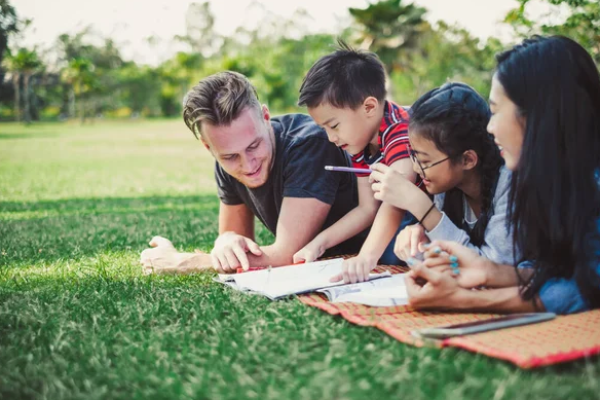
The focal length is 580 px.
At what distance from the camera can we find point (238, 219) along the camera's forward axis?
387 cm

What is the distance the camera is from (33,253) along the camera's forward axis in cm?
389

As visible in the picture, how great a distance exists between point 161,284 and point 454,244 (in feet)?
4.96

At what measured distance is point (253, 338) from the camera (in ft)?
6.74

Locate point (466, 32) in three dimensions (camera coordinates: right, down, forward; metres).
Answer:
(9.72, -9.75, 33.71)

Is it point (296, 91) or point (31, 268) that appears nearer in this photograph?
point (31, 268)

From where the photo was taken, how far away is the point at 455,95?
109 inches

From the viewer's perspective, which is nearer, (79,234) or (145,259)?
(145,259)

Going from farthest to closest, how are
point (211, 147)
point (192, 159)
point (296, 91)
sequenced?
point (296, 91)
point (192, 159)
point (211, 147)

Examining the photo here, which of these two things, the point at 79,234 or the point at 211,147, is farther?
the point at 79,234

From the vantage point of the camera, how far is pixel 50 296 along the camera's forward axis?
2.74 meters

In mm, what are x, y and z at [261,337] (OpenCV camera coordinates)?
(-136, 485, 2044)

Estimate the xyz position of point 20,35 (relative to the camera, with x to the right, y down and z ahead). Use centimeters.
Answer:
(-773, -454, 1602)

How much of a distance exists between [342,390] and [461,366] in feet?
1.27

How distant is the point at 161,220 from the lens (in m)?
5.45

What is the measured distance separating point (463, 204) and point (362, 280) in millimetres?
707

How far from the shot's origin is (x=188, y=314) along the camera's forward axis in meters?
2.41

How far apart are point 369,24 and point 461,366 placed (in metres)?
42.4

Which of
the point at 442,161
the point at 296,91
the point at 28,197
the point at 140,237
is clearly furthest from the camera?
the point at 296,91

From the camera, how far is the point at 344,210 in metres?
3.54

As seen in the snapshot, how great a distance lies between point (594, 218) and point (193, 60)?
59206 mm

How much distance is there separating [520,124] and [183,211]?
444 cm

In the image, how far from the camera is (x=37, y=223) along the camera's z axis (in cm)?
526
